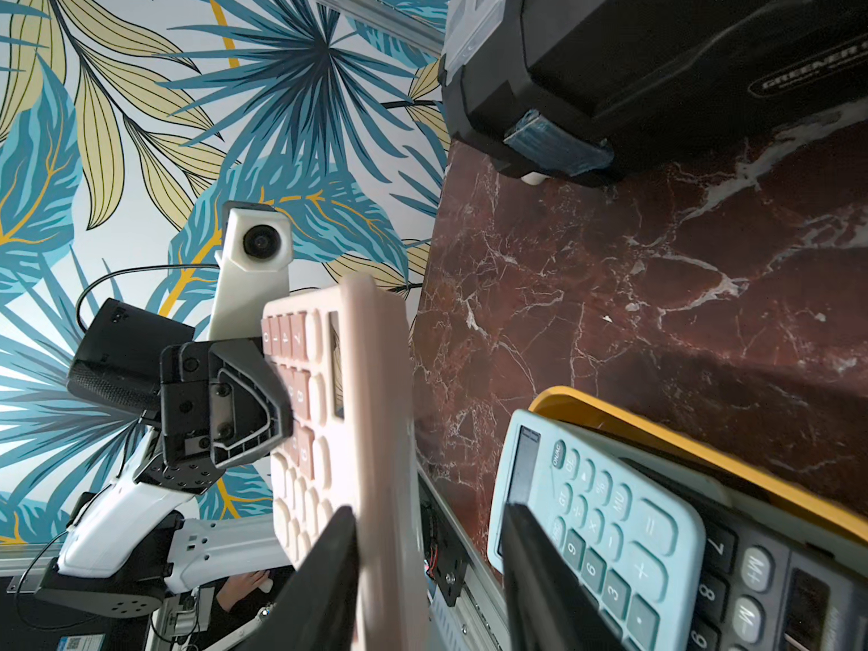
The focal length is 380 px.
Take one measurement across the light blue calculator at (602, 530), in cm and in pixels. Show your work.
Actual size: about 14.7 cm
Endpoints: (498, 470), (697, 586)
Apparent size = sqrt((697 - 498)^2 + (586 - 470)^2) = 230 px
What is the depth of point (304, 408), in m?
0.148
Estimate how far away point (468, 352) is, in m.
0.574
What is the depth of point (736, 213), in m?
0.264
